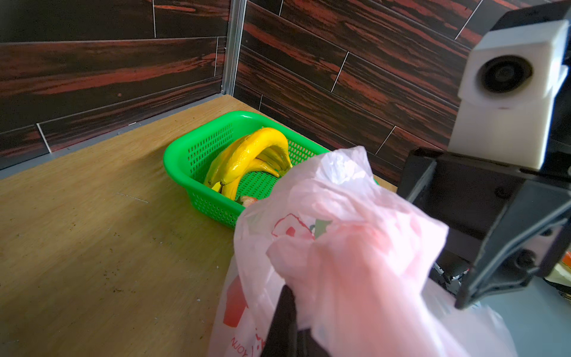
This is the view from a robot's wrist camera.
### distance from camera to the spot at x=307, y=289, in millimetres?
Looks like 76 millimetres.

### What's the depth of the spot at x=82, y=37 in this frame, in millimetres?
About 318 millimetres.

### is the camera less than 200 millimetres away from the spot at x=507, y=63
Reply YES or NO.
YES.

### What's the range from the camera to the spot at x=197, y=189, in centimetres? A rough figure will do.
It's roughly 27 centimetres from the lens.

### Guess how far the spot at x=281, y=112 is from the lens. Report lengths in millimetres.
724 millimetres.

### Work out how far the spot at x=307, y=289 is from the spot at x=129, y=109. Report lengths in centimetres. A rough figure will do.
Around 56 centimetres.

